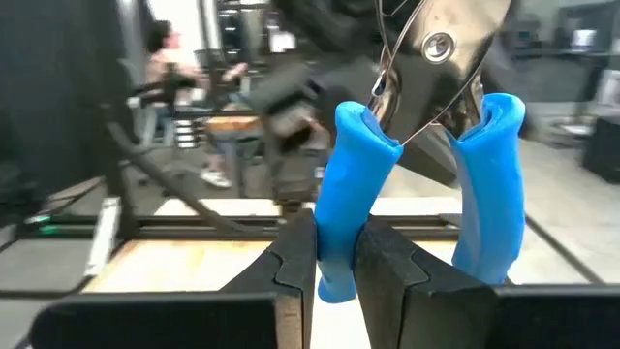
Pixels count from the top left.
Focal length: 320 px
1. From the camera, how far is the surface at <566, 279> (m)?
That's 1.714 m.
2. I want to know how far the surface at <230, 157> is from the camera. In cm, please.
Approximately 181.6 cm.
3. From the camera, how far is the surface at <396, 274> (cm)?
Roughly 6.3 cm from the viewpoint.
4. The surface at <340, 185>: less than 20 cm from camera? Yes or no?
yes
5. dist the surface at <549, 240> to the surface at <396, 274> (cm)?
About 255.9 cm.
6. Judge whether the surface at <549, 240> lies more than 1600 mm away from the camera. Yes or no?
yes
